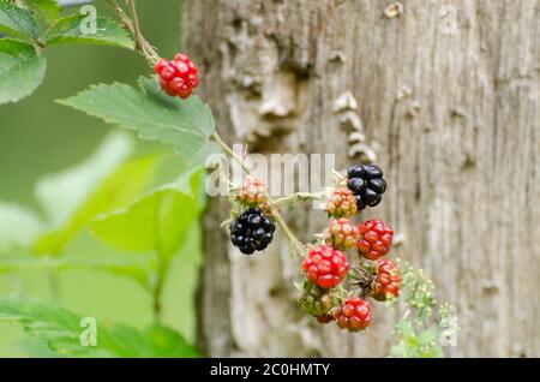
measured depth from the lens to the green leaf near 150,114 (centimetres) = 50.6
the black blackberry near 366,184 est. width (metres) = 0.016
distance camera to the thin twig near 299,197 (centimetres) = 48.4
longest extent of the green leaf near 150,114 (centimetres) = 5.9
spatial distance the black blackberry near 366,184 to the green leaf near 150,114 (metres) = 0.088
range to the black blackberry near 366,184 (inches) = 19.2
